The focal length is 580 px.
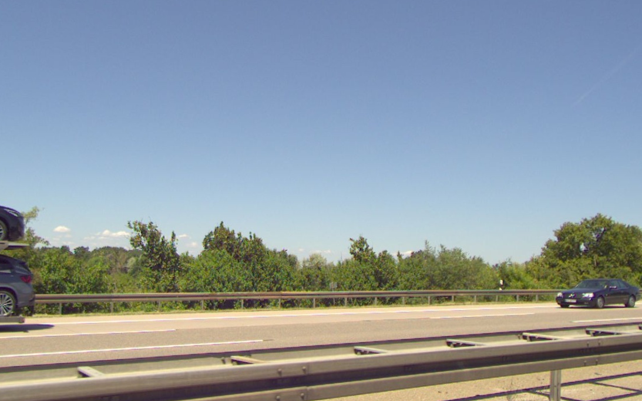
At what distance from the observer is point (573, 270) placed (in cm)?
5176

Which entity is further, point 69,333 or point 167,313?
point 167,313

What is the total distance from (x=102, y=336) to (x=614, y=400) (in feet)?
31.1

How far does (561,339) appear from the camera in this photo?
21.1 ft

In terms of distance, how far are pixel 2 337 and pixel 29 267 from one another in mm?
2999

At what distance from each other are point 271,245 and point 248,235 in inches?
56.6

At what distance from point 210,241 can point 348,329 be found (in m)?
15.7

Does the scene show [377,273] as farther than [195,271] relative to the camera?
Yes

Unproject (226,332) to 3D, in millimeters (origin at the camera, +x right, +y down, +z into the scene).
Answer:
(-2177, 2900, 12943)

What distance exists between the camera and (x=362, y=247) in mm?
34033

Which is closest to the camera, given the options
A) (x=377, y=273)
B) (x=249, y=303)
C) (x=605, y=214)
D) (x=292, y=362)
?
(x=292, y=362)

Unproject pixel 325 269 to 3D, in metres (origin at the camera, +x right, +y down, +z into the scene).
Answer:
(0.16, 3.57, 31.32)

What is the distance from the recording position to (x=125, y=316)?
17848mm

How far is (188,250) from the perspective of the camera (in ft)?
93.8

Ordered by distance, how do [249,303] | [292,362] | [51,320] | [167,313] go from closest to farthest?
[292,362] → [51,320] → [167,313] → [249,303]

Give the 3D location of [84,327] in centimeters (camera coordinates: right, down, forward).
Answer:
(-585, 301, 1345)

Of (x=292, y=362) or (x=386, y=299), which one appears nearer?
(x=292, y=362)

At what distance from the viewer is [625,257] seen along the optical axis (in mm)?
61221

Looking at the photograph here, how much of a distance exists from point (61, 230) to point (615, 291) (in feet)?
90.0

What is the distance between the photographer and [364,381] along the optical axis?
4680 mm

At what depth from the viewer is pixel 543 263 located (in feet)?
164

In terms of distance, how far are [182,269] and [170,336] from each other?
15136mm

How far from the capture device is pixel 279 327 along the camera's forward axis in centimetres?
1446
